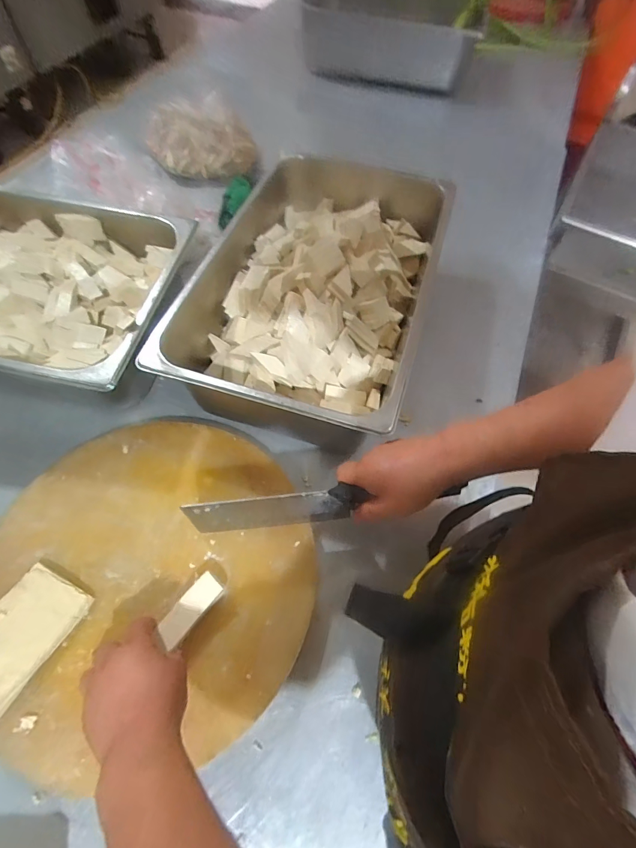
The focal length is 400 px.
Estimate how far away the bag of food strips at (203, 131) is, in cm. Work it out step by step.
Endpoints: (147, 143), (255, 143)
Actual size ≈ 23.8 cm
Size in pixels = 255 − 147 = 108 px
Distance from the camera = focal length × actual size / size in pixels = 400 × 23.8 / 108 = 88.1 cm
